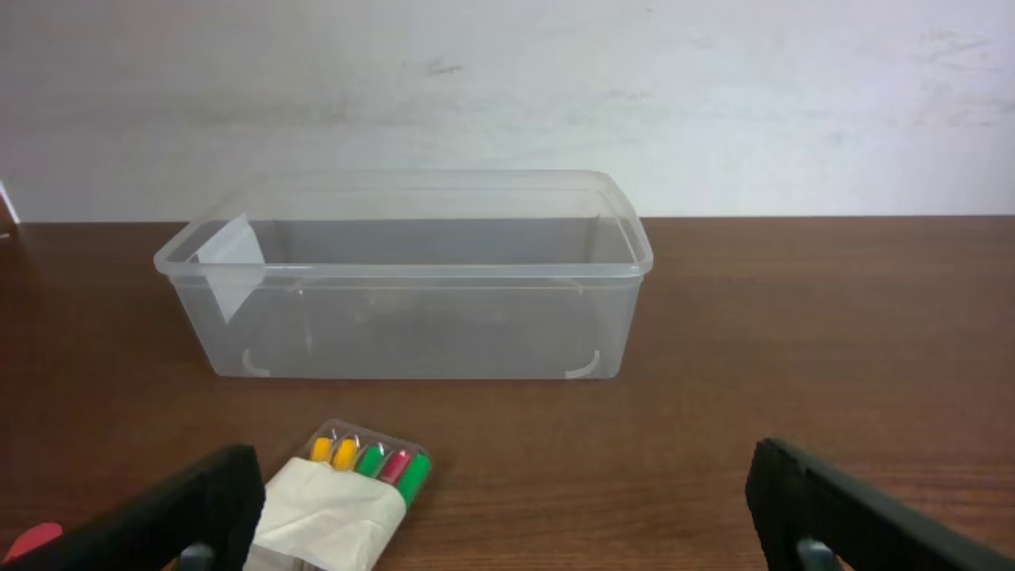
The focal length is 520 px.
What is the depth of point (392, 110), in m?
0.568
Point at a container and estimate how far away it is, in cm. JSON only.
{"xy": [386, 275], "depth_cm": 31.6}
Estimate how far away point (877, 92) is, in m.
0.570
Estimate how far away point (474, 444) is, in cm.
32.1
